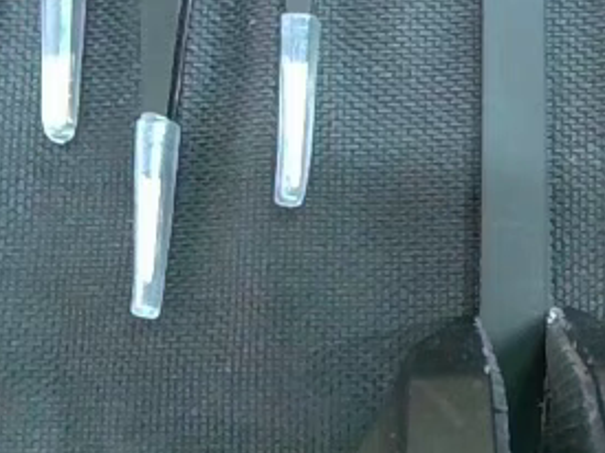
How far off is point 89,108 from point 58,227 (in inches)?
0.62

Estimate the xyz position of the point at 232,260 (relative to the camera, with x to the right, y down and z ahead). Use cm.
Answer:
(-0.8, 0.4, 11.0)

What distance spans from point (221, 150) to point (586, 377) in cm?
5.6

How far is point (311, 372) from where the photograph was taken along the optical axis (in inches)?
4.18

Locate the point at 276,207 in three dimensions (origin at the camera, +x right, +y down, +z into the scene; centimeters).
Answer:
(-0.3, -0.2, 10.9)

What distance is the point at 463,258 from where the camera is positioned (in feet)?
0.346

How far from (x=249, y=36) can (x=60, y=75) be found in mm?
24

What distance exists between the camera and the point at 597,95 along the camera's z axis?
105 millimetres

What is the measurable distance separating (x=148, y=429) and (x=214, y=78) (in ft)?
0.147

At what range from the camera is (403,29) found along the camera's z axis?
0.361 feet

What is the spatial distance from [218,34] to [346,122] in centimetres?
2.1

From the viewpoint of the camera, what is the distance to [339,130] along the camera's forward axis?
11.0 centimetres

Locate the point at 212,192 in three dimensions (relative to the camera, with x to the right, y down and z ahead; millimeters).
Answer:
(-11, -4, 112)

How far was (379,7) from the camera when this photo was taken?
0.111 metres

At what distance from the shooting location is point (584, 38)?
0.107 meters

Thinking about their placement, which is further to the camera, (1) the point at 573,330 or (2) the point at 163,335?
(2) the point at 163,335

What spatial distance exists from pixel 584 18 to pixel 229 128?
47 mm

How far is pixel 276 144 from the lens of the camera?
0.111 metres

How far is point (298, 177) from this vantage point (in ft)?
0.351
